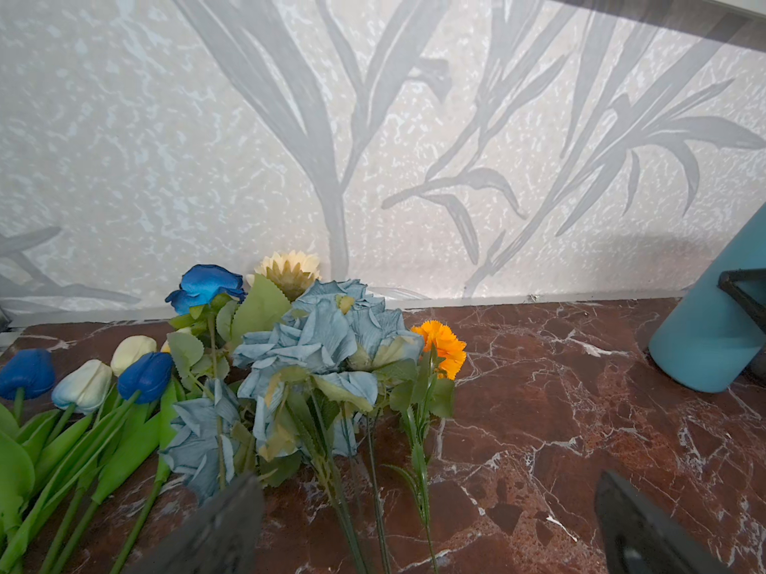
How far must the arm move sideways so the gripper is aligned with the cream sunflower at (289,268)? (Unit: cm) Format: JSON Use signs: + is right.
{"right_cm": -15.9}

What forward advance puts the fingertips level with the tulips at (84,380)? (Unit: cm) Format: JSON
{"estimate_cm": 17.8}

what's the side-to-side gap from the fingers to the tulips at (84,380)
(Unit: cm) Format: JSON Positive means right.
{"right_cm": -30.1}

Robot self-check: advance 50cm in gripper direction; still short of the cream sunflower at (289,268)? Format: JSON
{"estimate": false}

